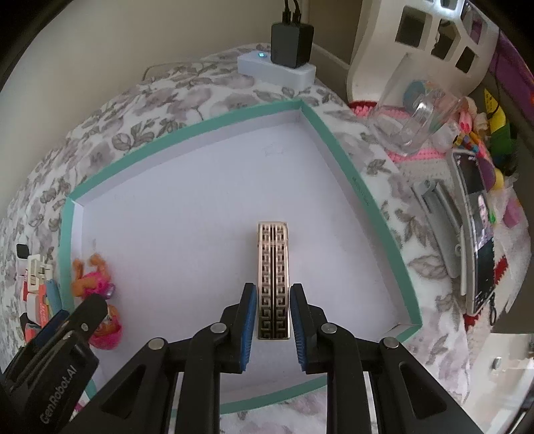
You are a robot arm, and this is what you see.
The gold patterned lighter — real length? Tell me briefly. Looks like 3 in.
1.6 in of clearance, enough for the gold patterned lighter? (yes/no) yes
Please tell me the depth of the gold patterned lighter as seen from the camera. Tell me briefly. The depth is 5 in.
